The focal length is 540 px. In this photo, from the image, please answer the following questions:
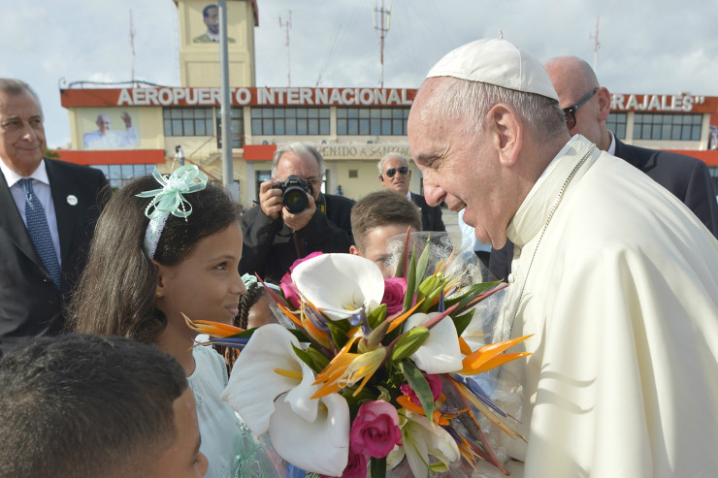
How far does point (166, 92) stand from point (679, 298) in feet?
123

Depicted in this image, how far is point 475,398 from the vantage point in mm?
1323

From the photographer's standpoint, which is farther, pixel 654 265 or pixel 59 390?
pixel 654 265

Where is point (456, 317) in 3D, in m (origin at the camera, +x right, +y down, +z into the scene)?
(0.26, 0.21, 1.43)

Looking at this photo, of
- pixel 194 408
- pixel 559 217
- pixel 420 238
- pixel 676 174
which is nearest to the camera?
pixel 194 408

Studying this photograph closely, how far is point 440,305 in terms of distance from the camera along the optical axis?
1.32 m

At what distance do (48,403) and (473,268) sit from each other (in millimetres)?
1273

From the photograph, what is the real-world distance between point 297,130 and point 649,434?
35848 mm

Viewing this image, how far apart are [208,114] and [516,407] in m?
36.5

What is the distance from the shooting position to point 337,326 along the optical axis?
132cm

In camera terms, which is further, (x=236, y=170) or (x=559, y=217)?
(x=236, y=170)

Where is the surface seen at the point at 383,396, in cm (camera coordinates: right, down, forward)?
(6, 38, 130)

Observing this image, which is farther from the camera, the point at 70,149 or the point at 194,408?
the point at 70,149

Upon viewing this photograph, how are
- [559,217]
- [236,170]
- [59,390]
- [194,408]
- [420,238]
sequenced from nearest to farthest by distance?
[59,390] → [194,408] → [559,217] → [420,238] → [236,170]

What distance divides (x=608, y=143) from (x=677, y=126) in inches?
1537

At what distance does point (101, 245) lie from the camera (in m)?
1.93

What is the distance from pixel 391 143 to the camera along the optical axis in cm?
3616

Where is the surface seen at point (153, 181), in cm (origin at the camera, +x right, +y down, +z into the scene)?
(-81, -22, 211)

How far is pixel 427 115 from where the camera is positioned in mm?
1794

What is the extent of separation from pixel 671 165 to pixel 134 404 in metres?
3.29

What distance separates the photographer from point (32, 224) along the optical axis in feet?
11.2

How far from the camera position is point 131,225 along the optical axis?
1.93 m

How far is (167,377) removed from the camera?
126 cm
